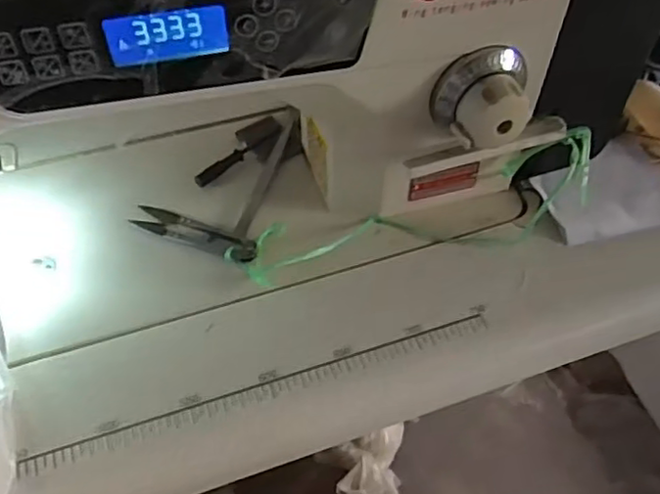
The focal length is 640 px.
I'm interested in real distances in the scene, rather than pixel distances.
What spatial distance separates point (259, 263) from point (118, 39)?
0.177m

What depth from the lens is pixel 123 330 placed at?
1.398 ft

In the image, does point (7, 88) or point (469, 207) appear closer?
point (7, 88)

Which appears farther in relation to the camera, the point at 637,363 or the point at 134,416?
the point at 637,363

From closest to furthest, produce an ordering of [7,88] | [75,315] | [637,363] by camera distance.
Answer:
[7,88]
[75,315]
[637,363]

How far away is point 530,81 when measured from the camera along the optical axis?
1.386 feet

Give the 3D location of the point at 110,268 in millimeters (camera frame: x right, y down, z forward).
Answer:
(-152, 16, 456)

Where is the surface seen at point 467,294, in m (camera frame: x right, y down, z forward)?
(0.096, 0.034, 0.441)

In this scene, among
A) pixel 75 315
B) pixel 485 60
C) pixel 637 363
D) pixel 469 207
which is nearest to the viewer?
pixel 485 60

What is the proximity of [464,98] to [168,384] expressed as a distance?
0.256m

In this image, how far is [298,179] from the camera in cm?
51.4

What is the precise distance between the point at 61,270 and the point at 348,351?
0.207m

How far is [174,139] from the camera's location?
21.04 inches

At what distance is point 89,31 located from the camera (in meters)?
0.313

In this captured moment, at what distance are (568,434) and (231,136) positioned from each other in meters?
0.615

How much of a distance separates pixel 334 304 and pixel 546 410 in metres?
0.560

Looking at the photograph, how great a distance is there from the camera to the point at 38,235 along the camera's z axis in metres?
0.473

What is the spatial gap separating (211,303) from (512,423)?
1.695 ft

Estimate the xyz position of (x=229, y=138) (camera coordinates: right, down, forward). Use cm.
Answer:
(-8.0, -8.6, 53.2)

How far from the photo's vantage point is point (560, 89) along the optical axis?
455mm

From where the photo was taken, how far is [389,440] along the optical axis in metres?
0.570

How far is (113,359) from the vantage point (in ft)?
1.352

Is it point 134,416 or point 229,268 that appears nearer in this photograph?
point 134,416
